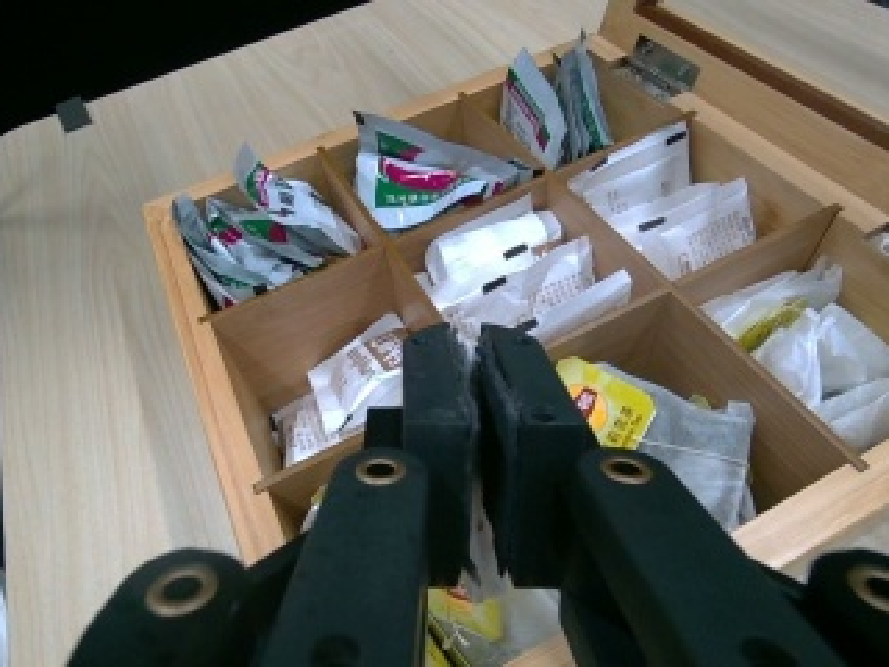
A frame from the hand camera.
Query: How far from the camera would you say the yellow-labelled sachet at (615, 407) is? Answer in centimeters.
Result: Close to 18.1 centimeters.
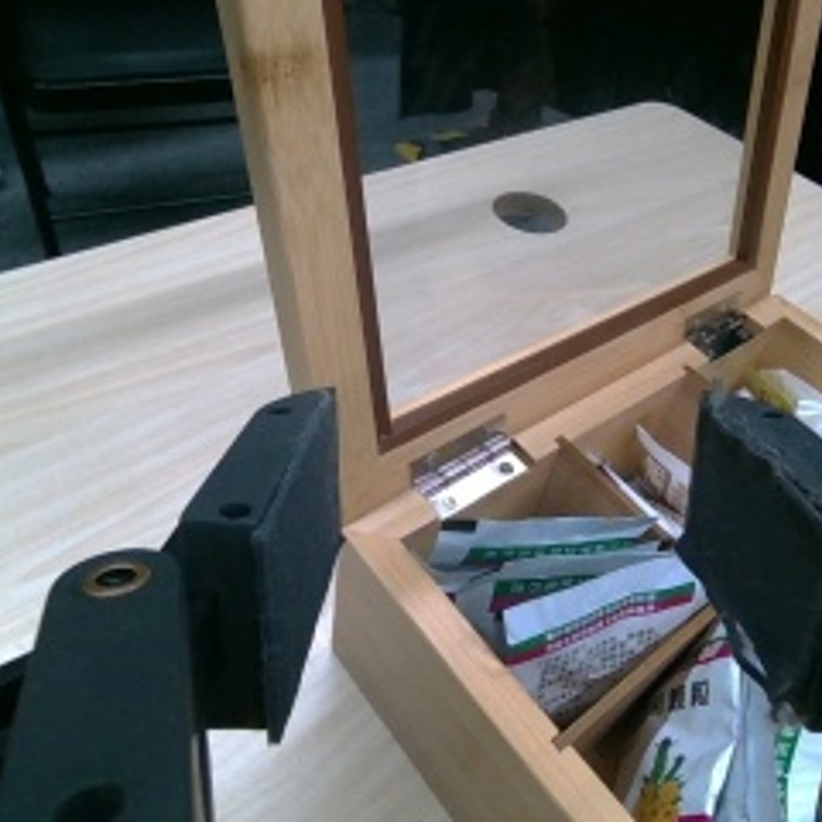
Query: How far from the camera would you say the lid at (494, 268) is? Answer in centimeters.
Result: Close to 22.4 centimeters.
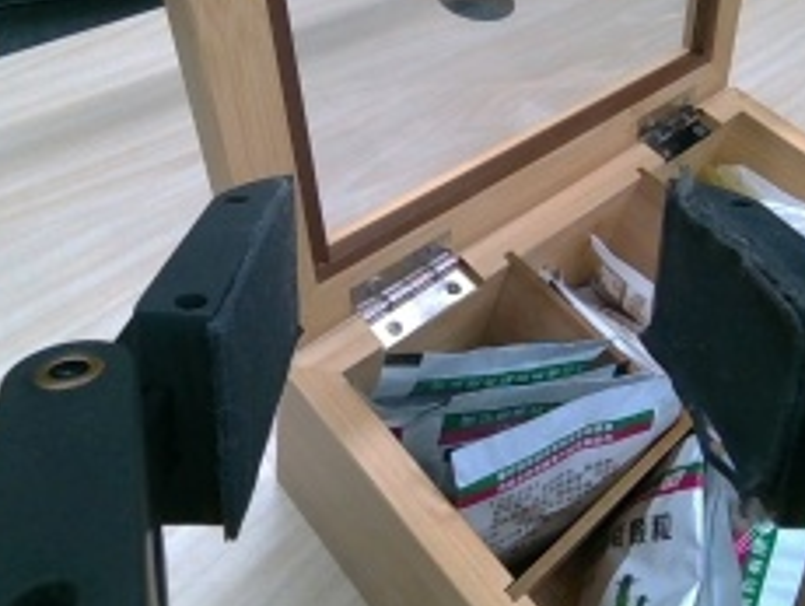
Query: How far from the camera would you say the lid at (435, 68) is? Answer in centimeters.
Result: Close to 21.4 centimeters.
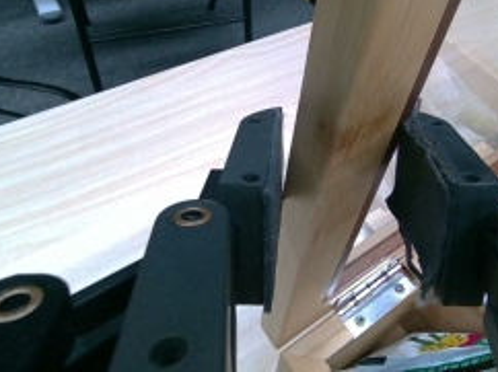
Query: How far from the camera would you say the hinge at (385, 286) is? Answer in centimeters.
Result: Close to 19.0 centimeters.
